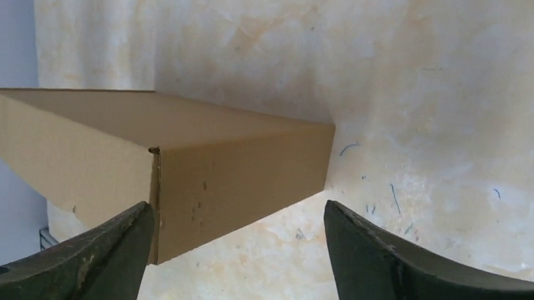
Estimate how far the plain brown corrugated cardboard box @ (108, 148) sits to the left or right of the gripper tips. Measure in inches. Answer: Left by 2.7 in
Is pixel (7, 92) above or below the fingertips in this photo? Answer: Above
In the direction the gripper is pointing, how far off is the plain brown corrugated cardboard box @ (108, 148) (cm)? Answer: 3.8 cm
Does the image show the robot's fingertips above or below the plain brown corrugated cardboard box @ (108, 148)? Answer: Below
